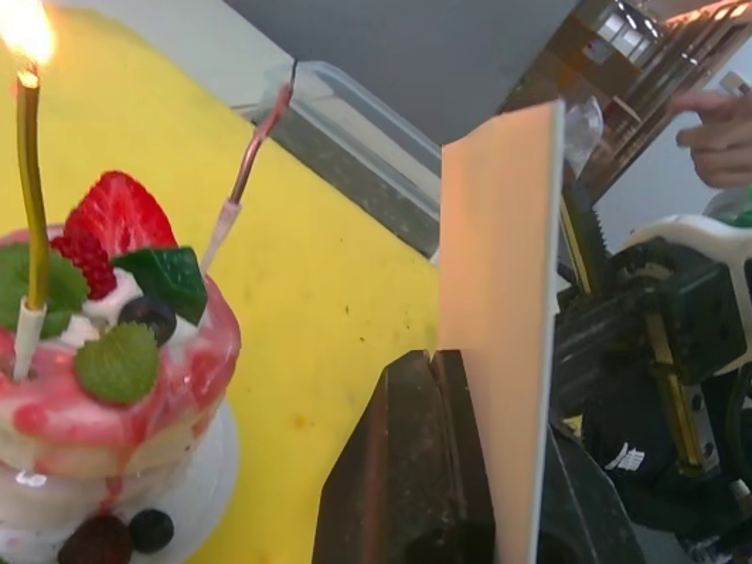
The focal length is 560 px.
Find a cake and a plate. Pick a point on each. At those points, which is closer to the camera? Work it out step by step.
Cake: pixel (82, 440), depth ≈ 12.6 cm
Plate: pixel (196, 502), depth ≈ 17.8 cm
Compare the depths: 12.6 < 17.8
Answer: cake
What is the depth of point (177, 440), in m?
0.15
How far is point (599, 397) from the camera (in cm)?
18.0
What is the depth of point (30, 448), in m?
0.13
